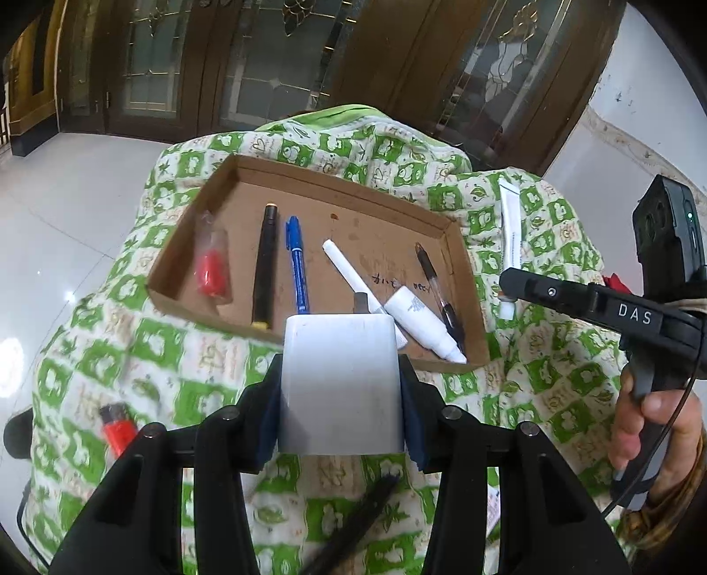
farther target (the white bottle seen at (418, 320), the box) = box
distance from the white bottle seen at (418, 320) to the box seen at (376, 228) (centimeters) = 14
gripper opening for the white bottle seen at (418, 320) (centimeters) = 3
